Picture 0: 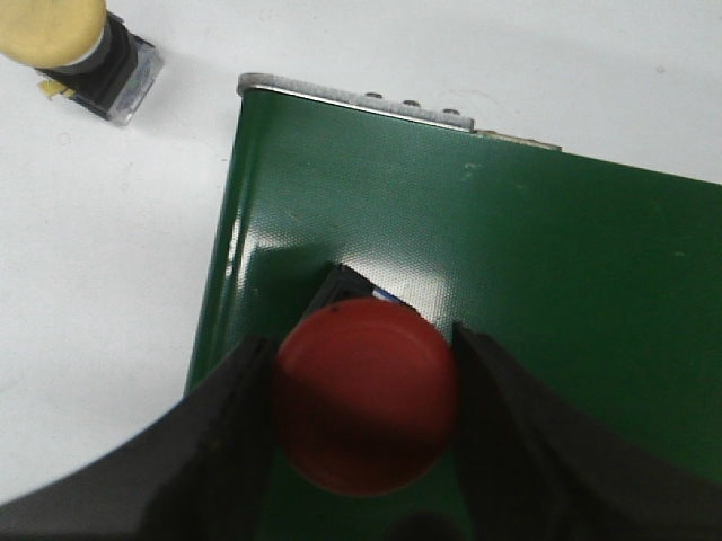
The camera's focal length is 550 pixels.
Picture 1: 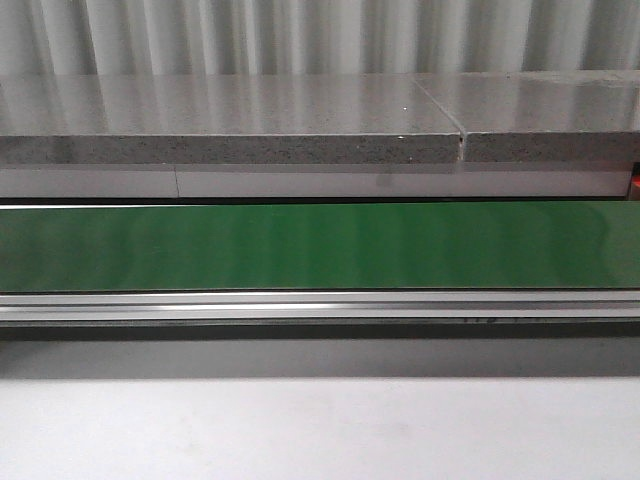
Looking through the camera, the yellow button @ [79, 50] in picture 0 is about 7.1 inches away.
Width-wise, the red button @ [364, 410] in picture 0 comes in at 1.6 inches.
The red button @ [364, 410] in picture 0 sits 4.4 inches from the camera.
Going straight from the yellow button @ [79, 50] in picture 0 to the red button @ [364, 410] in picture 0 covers 5.9 inches.
